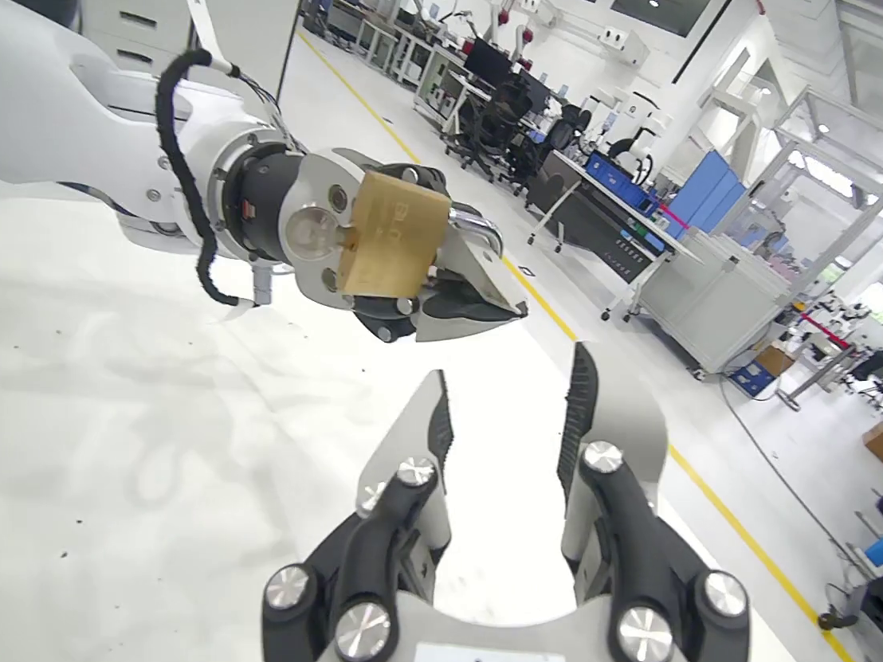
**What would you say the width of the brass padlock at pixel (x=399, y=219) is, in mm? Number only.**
37

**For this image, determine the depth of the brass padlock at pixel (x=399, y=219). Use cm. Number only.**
15.8

